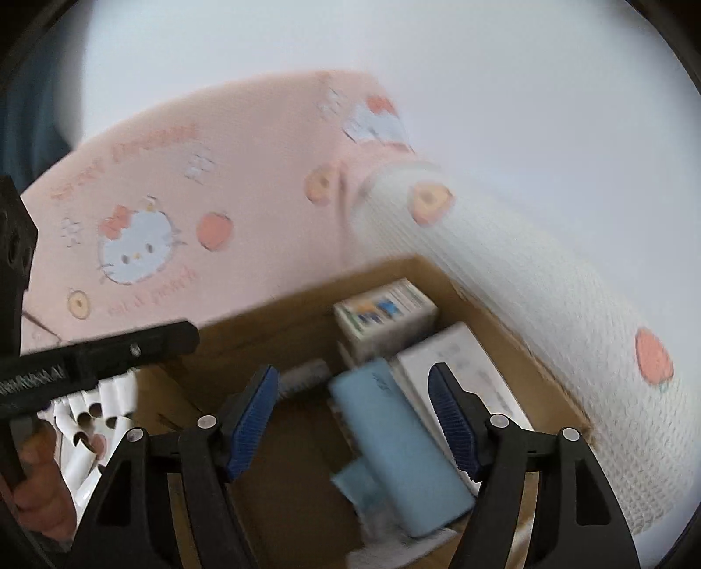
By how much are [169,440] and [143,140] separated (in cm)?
50.0

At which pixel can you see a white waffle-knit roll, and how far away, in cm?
(547, 297), 17.1 cm

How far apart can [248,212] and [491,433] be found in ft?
1.598

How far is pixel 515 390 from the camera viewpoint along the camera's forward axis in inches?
7.26

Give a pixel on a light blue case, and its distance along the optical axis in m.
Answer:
[402,441], 0.183 m

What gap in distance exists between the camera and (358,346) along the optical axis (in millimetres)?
239

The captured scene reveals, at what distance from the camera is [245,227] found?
0.459m

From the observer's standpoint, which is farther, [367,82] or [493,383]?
[367,82]

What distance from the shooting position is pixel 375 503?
0.204 meters

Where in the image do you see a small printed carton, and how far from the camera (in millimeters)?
(385, 313), 256 millimeters

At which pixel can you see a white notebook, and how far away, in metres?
(477,376), 0.202 metres

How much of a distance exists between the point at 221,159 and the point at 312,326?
35.2 centimetres

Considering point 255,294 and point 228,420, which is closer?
point 228,420

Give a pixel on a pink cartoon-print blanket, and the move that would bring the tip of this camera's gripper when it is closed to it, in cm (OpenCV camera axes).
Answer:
[175,210], offset (-31.2, -19.2, 26.8)

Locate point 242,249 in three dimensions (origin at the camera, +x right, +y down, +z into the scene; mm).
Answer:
(-195, -88, 469)

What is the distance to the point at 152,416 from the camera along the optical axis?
16.5 centimetres

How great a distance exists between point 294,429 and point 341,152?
44.8cm

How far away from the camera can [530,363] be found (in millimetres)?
173

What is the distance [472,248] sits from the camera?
0.766 feet

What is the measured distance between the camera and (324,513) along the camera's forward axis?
234 millimetres

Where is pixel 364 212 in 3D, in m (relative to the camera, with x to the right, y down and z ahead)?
(0.026, -0.128, 0.398)

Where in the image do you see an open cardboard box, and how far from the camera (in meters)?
(561,396), 0.147 meters

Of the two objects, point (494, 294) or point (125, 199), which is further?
point (125, 199)
